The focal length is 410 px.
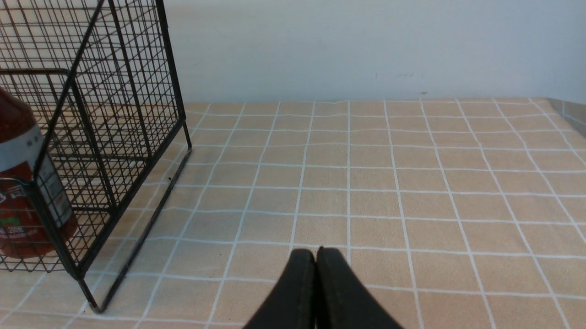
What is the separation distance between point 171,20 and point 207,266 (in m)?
0.379

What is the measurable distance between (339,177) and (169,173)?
0.183 m

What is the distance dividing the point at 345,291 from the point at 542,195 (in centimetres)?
39.5

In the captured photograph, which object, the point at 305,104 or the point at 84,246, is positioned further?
the point at 305,104

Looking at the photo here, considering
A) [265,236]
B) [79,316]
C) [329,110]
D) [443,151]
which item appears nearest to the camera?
[79,316]

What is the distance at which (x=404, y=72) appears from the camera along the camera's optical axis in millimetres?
591

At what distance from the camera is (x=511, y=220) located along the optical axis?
37.5cm

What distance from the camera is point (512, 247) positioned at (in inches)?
13.65

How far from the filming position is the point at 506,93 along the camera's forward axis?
600mm

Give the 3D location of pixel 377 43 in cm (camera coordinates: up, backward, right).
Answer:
(17.4, -57.0, 11.5)

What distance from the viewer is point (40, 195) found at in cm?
24.3

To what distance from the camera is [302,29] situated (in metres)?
0.564

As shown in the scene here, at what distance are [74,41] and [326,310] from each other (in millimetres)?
627

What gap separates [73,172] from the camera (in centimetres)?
44.7

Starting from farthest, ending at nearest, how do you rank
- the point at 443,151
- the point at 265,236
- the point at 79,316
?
the point at 443,151, the point at 265,236, the point at 79,316

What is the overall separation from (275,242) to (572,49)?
1.627 ft

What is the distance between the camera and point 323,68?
23.41 inches

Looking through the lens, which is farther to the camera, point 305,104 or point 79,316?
point 305,104

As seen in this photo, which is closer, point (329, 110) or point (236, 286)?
point (236, 286)

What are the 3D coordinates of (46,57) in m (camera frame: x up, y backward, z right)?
(0.164, -0.606, -0.358)

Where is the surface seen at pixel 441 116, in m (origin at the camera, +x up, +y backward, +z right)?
(0.070, -0.548, 0.195)

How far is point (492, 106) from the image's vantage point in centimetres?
56.7

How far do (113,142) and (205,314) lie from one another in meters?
0.257
